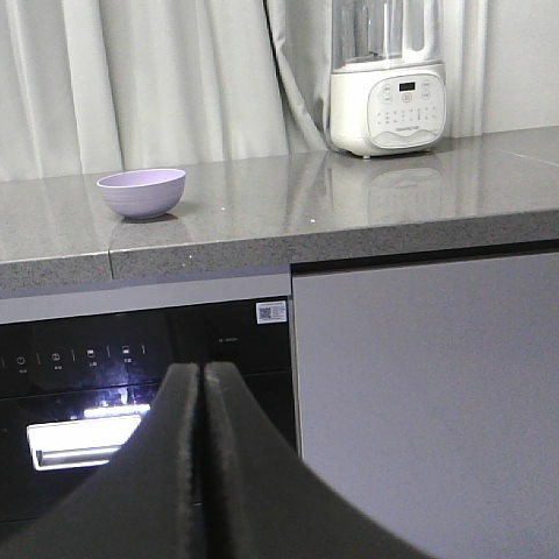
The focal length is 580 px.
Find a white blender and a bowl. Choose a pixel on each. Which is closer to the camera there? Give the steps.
White blender: at (388, 110), depth ≈ 108.4 cm
Bowl: at (146, 192), depth ≈ 81.2 cm
Compare the depths: 81.2 < 108.4
Answer: bowl
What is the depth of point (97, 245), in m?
0.753
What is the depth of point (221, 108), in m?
1.309
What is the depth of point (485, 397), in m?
0.805
